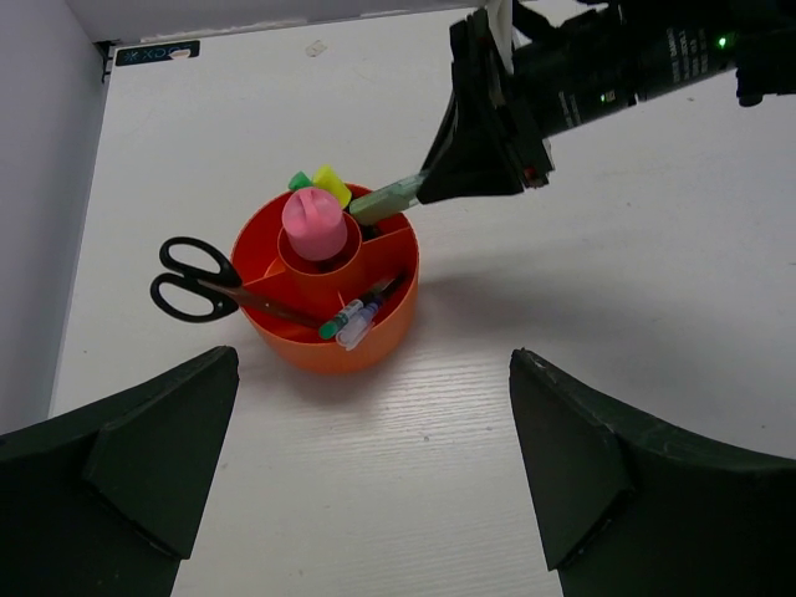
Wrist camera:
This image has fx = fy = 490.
Relative to the end effector, the black-handled scissors at x=219, y=286 falls on the left.
With respect to the fingers, the pink highlighter at x=314, y=223 is located on the left.
